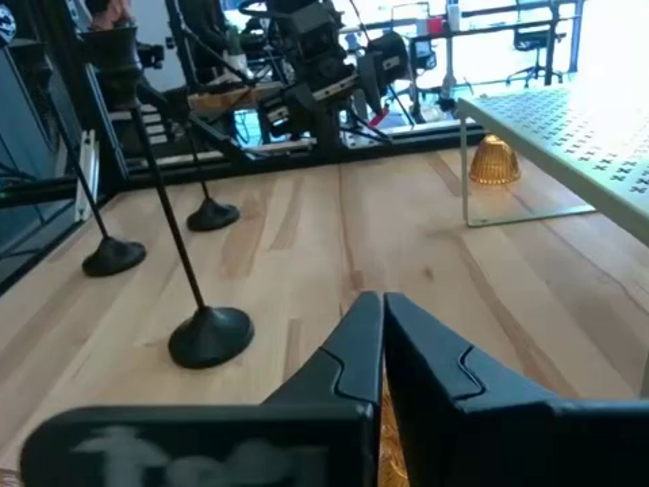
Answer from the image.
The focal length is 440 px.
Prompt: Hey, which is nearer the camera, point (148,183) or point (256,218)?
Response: Point (256,218).

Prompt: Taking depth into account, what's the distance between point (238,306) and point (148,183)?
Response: 0.442 metres.

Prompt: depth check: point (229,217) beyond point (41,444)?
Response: Yes.

